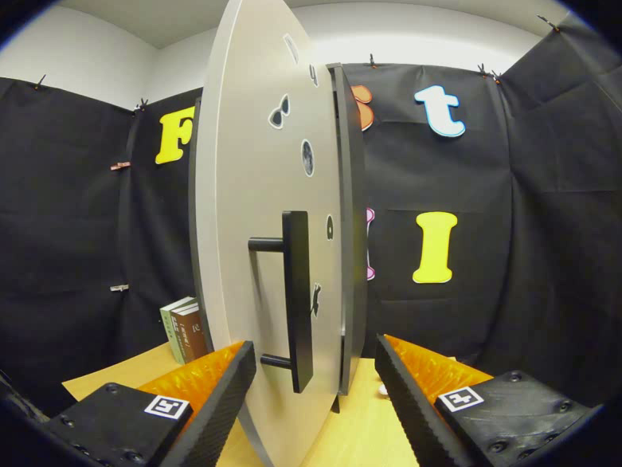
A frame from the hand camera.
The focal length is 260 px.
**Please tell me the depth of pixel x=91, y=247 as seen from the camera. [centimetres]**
About 95.4 centimetres

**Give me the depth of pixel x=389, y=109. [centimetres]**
About 82.6 centimetres

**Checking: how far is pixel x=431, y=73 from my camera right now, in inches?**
About 30.3 inches

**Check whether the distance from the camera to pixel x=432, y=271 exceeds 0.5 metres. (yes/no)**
Yes

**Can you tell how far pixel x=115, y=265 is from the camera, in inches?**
About 42.8 inches

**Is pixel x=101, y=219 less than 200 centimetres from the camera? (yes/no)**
Yes

